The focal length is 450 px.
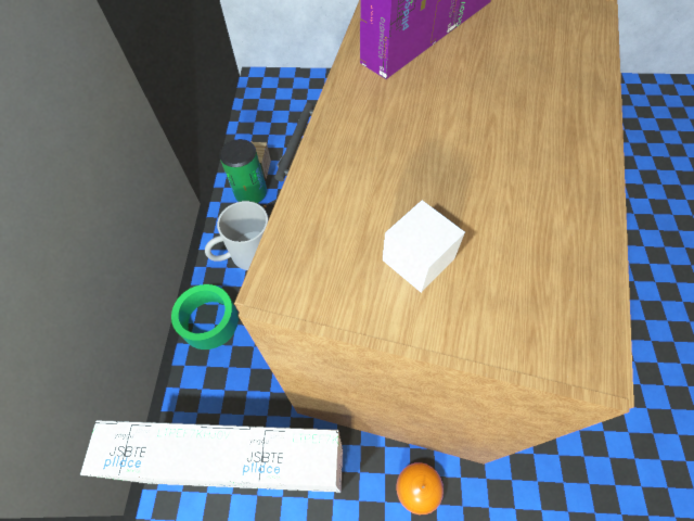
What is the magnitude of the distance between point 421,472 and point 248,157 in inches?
22.64

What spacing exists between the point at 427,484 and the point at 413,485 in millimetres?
19

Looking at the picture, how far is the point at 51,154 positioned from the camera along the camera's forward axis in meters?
0.867

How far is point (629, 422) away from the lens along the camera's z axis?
0.694 metres

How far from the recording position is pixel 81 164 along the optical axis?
3.150 ft

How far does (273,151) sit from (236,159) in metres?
0.181

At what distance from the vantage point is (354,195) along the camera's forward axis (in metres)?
0.407

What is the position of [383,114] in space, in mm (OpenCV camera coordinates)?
(36, -147, 455)

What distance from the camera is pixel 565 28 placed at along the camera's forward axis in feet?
1.690

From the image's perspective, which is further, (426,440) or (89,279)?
(89,279)

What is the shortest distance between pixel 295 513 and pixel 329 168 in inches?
19.65

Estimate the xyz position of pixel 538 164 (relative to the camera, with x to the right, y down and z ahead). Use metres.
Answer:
(0.178, -0.089, 0.421)

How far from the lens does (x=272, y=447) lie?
1.662ft

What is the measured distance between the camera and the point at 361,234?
0.387 meters

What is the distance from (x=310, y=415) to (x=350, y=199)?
1.349 feet

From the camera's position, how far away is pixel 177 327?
28.75 inches

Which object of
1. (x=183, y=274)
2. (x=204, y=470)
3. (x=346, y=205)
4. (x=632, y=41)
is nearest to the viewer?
(x=346, y=205)

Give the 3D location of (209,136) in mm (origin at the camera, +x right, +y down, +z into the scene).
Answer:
(-549, -497, 1814)

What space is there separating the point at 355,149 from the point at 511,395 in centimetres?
25.6

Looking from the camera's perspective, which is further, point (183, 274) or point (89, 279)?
point (183, 274)

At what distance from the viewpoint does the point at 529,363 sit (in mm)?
331

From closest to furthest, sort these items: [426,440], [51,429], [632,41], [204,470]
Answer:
[204,470], [426,440], [51,429], [632,41]

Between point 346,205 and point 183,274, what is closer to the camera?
point 346,205
